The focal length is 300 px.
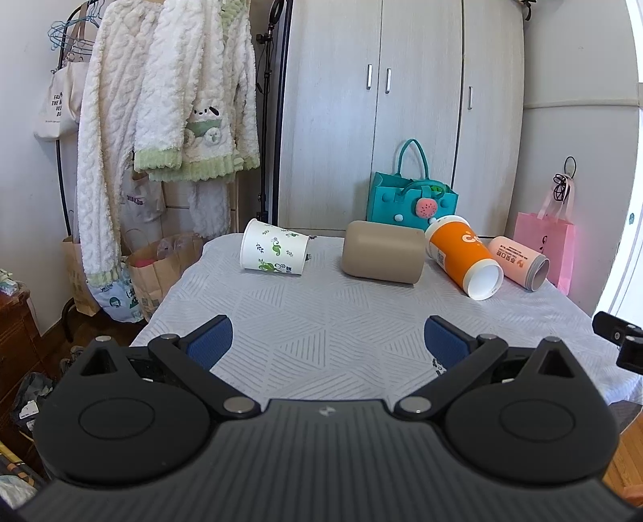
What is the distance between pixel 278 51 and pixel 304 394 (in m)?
1.09

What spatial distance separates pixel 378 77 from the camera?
0.93 m

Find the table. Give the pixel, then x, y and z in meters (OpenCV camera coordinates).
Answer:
(322, 320), at (-0.002, 0.076, 0.303)

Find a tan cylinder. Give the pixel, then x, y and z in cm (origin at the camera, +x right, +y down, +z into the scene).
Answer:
[383, 251], at (7.2, 0.6, 36.4)

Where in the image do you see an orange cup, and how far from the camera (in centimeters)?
[462,255], 37.2 centimeters

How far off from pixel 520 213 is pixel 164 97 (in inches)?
47.50

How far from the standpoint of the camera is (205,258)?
405mm

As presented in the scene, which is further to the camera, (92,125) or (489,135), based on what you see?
(489,135)

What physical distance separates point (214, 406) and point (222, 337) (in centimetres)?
7.1

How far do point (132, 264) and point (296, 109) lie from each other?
804mm

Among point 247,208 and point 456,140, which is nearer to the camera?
point 456,140

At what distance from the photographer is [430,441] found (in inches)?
1.73

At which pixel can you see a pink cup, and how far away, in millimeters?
[518,262], 394 millimeters

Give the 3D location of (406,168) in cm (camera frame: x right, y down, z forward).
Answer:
(29.7, -28.6, 104.6)

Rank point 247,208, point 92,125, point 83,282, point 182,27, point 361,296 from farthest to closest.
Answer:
point 247,208, point 83,282, point 92,125, point 182,27, point 361,296

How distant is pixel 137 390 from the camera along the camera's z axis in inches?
2.13

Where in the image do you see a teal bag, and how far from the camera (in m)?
[410,197], 0.896 m

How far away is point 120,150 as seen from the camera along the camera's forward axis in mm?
684

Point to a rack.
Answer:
(62,175)

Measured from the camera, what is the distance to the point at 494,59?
90.3cm

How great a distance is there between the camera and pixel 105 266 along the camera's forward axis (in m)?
0.69

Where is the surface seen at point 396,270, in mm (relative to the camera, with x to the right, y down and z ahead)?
(90, 29, 367)

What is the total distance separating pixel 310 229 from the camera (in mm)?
1115
